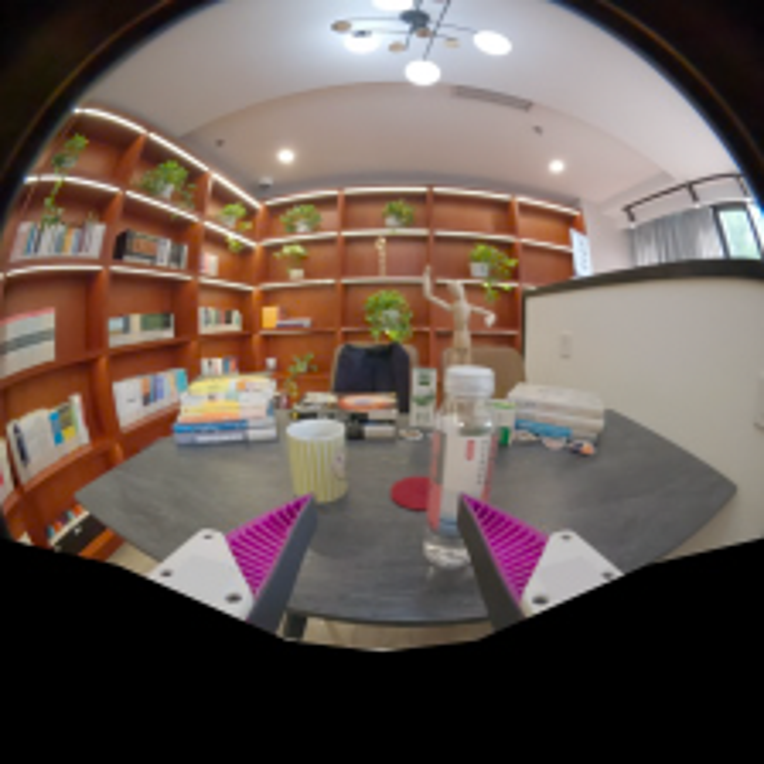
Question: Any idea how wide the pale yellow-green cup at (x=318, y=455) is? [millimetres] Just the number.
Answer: 71

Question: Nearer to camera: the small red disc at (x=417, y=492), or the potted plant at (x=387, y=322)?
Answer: small red disc

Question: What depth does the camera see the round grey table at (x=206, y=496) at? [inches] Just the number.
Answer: 13.7

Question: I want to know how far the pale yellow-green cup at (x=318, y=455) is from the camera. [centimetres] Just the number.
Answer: 35.2

